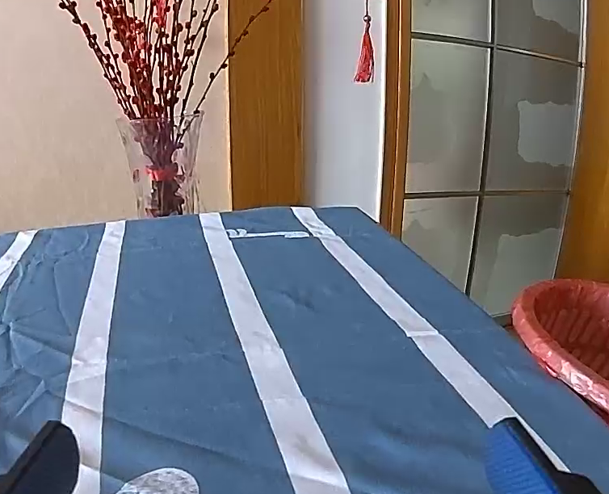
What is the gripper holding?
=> Nothing
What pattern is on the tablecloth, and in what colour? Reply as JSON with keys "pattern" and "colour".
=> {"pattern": "stripes", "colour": "white"}
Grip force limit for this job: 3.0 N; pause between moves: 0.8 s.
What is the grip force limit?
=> 3.0 N
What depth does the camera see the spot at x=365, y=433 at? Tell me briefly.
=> Maybe 0.284 meters.
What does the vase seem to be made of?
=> It seems to be made of clear glass.
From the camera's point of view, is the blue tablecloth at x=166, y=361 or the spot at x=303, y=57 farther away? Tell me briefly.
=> That would be the spot at x=303, y=57.
